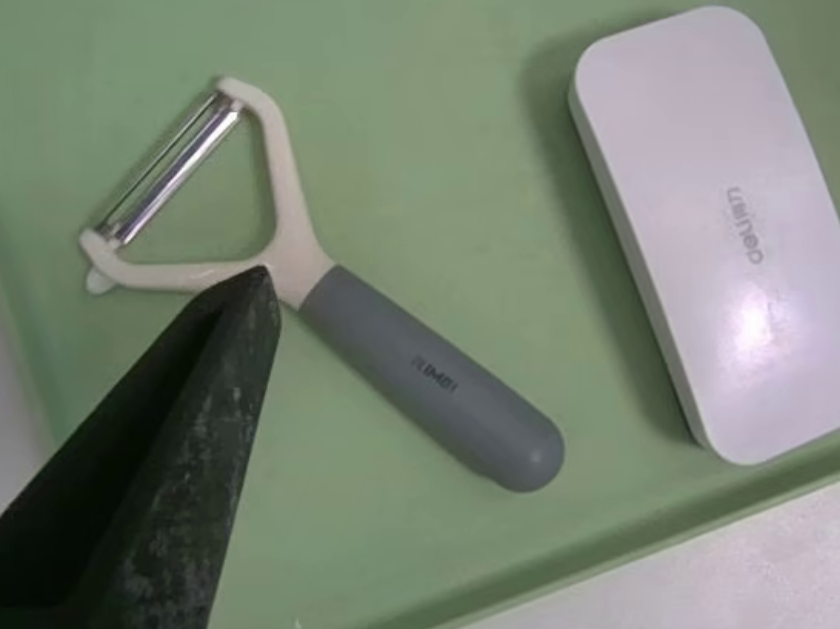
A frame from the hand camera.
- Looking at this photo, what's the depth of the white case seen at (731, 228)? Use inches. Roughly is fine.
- 11in, roughly.
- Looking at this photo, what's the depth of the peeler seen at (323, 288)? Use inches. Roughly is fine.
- 11in, roughly.
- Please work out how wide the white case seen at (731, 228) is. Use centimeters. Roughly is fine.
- 6cm wide.
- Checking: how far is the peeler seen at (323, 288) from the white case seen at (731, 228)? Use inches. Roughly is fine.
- Around 4in, point to point.
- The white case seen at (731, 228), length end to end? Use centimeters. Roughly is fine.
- I'd say 13cm.
